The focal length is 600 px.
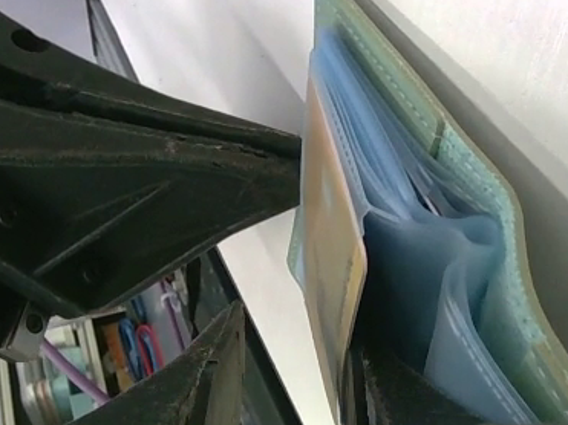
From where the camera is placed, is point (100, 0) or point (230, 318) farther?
point (100, 0)

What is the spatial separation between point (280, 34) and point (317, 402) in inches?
5.23

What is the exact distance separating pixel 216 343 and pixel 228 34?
0.478ft

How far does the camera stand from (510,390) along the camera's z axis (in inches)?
3.33

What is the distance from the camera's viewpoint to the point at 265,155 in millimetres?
158

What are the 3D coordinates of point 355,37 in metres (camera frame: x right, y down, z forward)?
(0.015, -0.036, 0.127)

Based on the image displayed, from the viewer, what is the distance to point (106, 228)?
16.3 cm

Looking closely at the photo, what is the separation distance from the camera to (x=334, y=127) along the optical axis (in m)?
0.119

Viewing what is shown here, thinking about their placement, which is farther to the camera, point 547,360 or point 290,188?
point 290,188

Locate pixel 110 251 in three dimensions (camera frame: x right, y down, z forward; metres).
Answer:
(-0.051, 0.012, 0.179)

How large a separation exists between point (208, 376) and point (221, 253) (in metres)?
0.222

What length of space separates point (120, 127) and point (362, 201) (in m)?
0.072

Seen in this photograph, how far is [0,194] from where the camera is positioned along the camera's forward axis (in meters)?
0.157

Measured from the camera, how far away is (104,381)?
91.04 inches

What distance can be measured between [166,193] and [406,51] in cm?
7.3

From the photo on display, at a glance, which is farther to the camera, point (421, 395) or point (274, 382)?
point (274, 382)

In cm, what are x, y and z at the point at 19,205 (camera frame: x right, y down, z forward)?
(-6.9, -0.2, 16.1)

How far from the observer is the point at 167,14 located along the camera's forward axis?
0.316 metres

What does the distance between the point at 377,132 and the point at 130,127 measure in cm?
6.9

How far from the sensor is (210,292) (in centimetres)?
37.8

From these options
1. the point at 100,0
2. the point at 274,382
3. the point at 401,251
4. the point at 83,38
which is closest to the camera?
the point at 401,251

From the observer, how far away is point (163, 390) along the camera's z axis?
0.308 feet

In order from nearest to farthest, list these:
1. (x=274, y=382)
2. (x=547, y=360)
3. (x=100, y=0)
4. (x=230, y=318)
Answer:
(x=547, y=360), (x=230, y=318), (x=274, y=382), (x=100, y=0)
